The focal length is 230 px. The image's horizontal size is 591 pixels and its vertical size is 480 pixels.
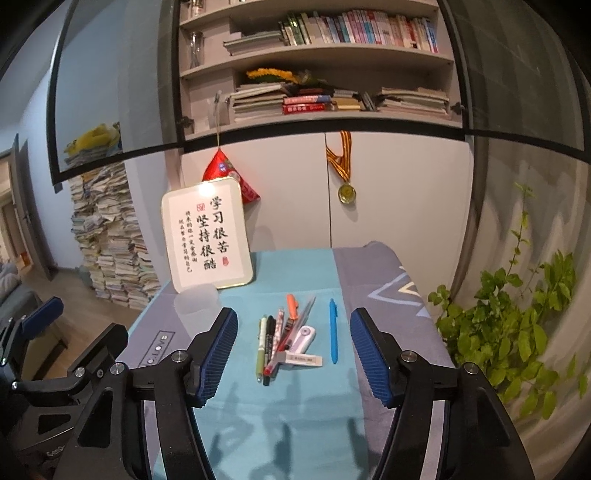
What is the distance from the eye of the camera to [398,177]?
652 mm

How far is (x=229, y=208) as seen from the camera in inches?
18.90

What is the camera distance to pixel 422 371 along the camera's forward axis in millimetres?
63

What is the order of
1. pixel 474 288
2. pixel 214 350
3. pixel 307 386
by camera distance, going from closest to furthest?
1. pixel 214 350
2. pixel 307 386
3. pixel 474 288

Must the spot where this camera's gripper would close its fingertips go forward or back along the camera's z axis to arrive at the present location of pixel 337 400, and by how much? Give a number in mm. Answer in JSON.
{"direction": "forward", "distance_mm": 111}

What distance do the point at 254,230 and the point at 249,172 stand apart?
209mm

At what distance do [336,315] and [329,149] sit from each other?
50.1cm

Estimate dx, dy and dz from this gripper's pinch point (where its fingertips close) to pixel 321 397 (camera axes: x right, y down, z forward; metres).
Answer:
(0.035, 0.149, 0.118)

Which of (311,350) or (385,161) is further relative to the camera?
(385,161)

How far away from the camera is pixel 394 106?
0.64 metres

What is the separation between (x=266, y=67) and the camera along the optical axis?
65.9 centimetres

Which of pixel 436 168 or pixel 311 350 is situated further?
pixel 436 168

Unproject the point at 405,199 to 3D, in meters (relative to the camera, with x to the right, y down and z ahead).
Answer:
(0.374, -0.177, 0.681)

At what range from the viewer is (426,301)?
847 mm

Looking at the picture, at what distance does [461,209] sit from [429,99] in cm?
42.8

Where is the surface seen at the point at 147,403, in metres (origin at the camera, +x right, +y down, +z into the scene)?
(-0.214, 0.220, 0.226)

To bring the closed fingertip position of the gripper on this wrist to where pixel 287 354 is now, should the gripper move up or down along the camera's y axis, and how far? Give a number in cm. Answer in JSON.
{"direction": "down", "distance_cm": 10.2}

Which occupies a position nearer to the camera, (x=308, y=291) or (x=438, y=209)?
(x=308, y=291)

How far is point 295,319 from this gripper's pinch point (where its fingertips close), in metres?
0.26

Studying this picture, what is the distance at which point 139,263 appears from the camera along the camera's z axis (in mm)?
1021

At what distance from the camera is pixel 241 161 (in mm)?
695

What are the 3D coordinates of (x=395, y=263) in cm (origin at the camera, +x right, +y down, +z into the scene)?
(24.3, 2.8, 50.8)

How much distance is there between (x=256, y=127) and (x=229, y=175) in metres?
0.19

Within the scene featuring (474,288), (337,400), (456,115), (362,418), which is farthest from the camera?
(474,288)

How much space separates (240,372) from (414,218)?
0.71 m

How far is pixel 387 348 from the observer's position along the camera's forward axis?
3.08 inches

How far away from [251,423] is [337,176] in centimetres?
67.4
